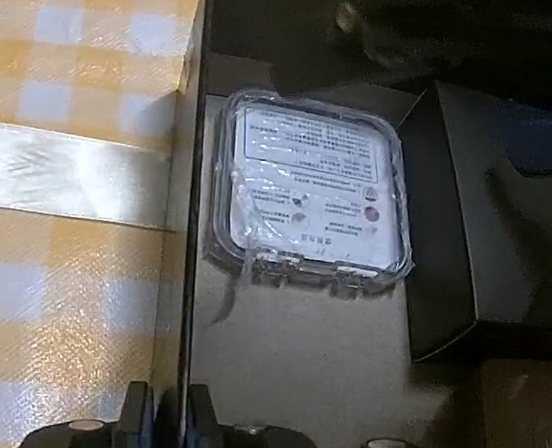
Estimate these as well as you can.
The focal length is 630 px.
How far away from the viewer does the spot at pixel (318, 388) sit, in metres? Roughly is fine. 0.21 m.
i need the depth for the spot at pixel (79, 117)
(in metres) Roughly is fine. 0.22 m.
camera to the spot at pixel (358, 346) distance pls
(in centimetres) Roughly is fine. 22 cm.
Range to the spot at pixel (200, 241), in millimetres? 216 mm.
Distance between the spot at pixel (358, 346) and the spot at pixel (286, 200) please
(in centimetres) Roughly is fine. 6 cm.
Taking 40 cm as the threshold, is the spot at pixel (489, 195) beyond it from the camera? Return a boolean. False
